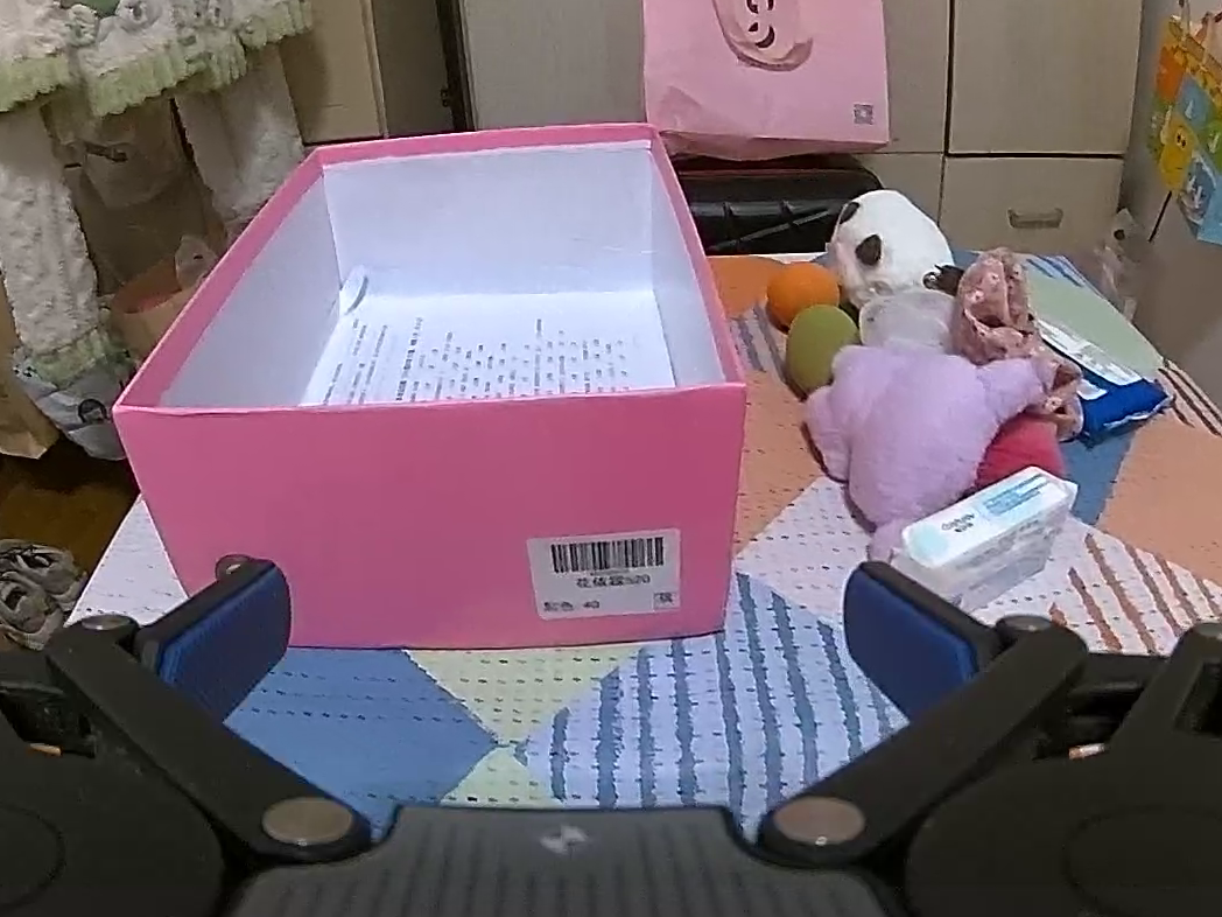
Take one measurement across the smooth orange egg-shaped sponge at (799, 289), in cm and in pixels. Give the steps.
True span ~ 4.2 cm
Endpoints: (766, 305), (832, 275)
Apparent span = sqrt((832 - 766)**2 + (305 - 275)**2) = 72 px
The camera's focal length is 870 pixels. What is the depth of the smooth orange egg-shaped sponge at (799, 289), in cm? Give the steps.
Depth = focal length * true span / apparent span = 870 * 4.2 / 72 = 50.8 cm
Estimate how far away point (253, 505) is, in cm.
27.5
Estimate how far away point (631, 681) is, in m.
0.291
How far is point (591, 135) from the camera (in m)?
0.493
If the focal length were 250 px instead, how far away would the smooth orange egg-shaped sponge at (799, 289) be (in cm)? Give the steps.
Depth = focal length * true span / apparent span = 250 * 4.2 / 72 = 14.6 cm
